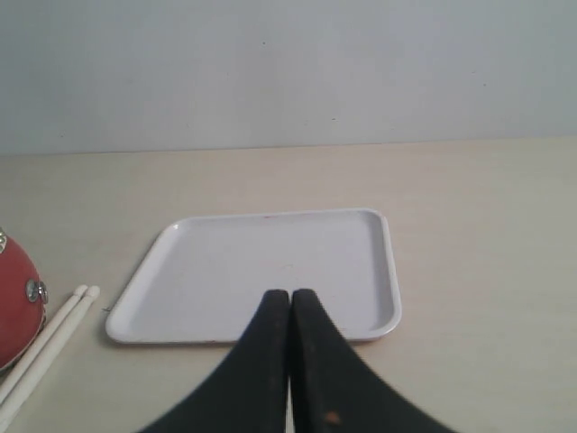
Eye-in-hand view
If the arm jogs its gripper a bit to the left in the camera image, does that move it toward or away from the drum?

toward

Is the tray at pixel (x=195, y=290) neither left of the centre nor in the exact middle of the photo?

no

